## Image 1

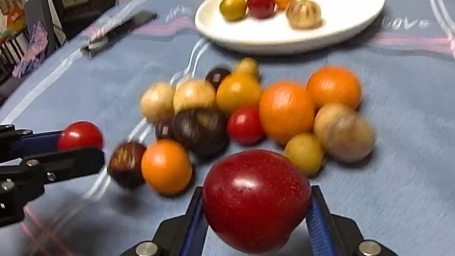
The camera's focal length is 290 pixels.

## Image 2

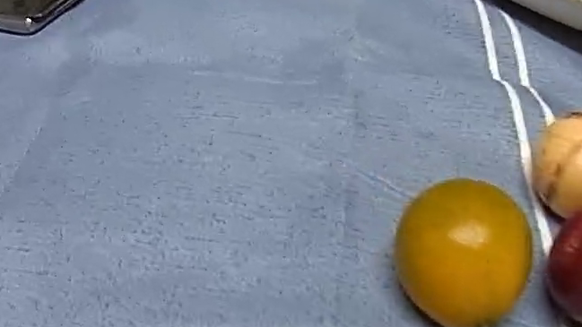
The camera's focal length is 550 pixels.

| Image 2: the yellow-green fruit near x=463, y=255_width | 3.8 cm |
